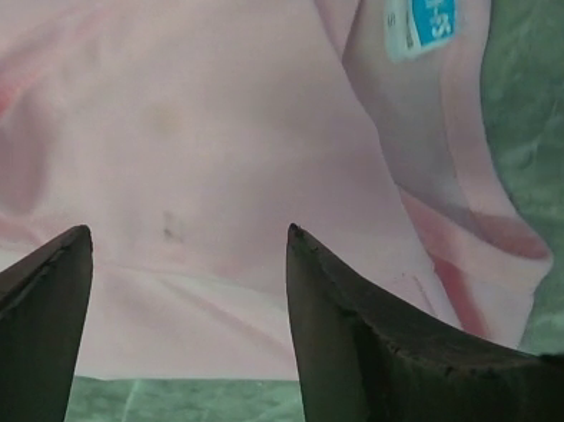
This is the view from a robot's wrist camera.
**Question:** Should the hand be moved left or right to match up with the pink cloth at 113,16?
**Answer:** left

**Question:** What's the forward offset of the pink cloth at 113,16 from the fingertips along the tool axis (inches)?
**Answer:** about 3.5 in

